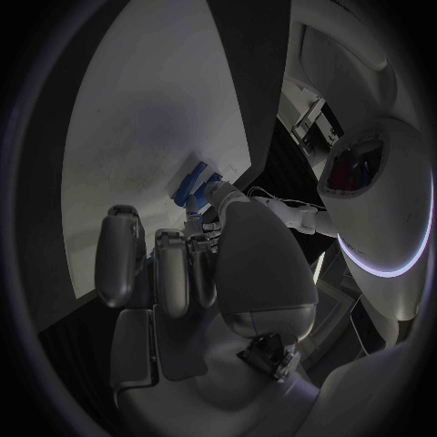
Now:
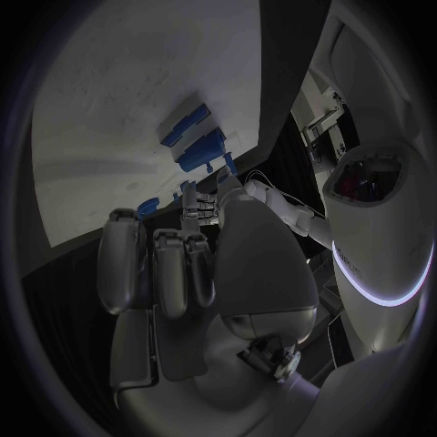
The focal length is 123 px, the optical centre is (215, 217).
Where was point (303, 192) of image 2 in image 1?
[304, 189]
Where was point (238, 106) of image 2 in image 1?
[228, 147]
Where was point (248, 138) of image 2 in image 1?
[242, 164]
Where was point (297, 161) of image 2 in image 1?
[292, 162]
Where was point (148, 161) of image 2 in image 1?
[161, 212]
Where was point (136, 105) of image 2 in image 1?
[148, 177]
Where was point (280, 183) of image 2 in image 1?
[281, 188]
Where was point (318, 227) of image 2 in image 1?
[323, 221]
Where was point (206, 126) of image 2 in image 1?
[205, 175]
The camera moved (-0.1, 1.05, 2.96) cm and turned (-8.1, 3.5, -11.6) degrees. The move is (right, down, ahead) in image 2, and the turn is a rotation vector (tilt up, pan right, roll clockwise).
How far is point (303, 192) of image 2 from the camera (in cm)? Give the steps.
In image 1: (304, 189)
Lens distortion: too large to triangulate
Depth by eye ≈ 109.6 cm
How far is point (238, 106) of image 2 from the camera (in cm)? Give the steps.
In image 1: (228, 147)
Lens distortion: too large to triangulate
Depth by eye ≈ 13.5 cm
